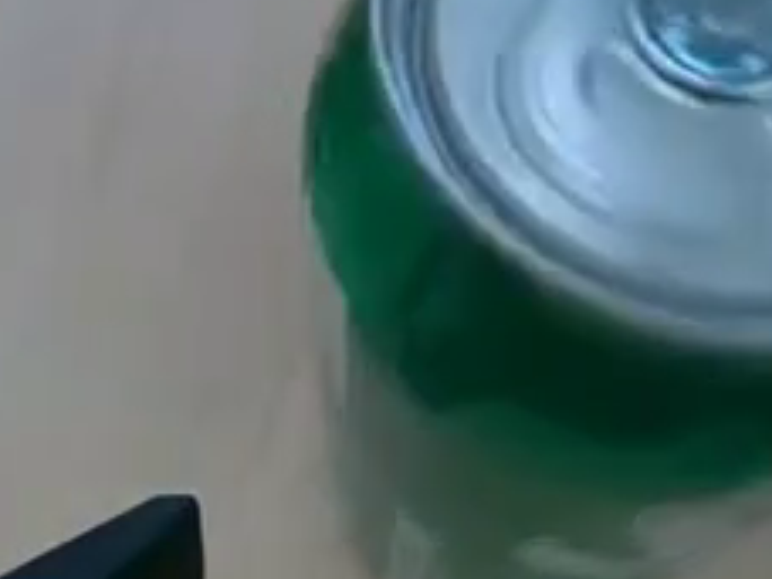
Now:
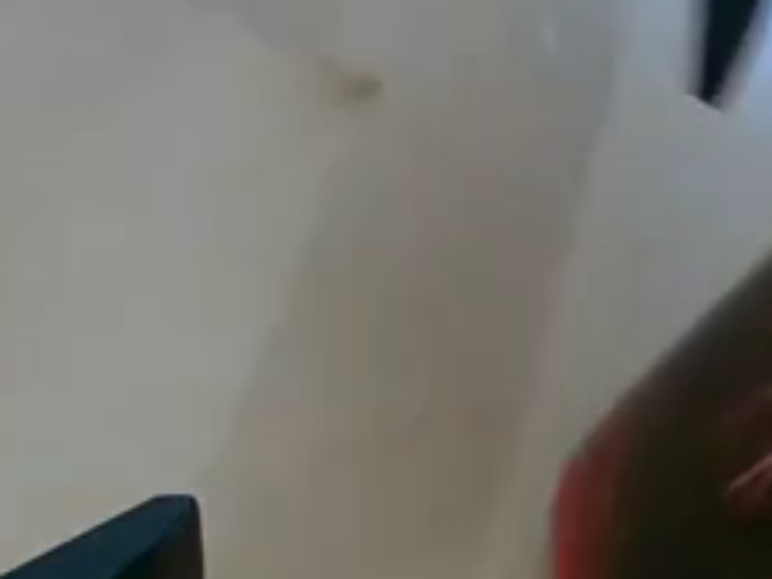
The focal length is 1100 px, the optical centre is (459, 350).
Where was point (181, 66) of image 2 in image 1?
hidden
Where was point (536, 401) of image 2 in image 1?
out of view
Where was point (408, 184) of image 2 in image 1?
out of view
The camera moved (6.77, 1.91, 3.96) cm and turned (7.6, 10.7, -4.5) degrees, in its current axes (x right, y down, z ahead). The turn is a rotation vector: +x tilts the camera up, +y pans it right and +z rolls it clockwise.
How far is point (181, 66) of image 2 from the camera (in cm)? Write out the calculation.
Match in image 1: hidden, so can't triangulate
Depth by eye ~ 21.3 cm
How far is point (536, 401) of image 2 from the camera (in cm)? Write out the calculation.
Match in image 1: out of view, so can't triangulate
Depth by eye ~ 20.3 cm
